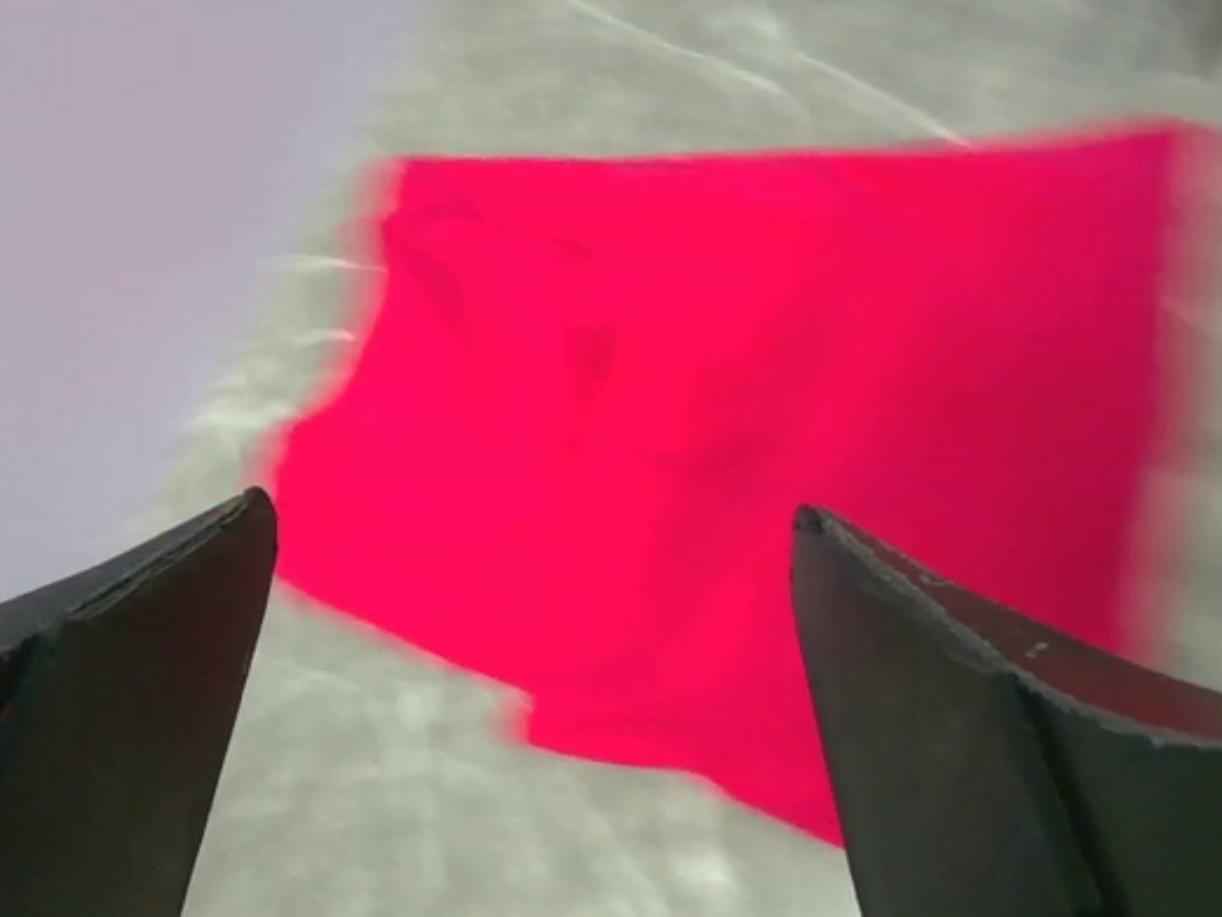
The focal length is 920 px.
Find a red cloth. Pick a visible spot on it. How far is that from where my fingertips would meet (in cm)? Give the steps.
Where the fingertips would meet: at (530, 523), depth: about 14.9 cm
Red cloth: at (625, 359), depth: about 42.7 cm
Forward = object depth - fingertip depth = 42.7 - 14.9 = 27.8 cm
Right of the fingertips: about 3.3 cm
Down from the fingertips: about -4.3 cm
Straight-line distance = sqrt(forward^2 + right^2 + down^2) = sqrt(27.8^2 + 3.3^2 + (-4.3)^2) = 28.3 cm
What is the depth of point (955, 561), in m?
0.32
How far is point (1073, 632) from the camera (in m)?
0.29
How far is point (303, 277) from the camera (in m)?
0.61
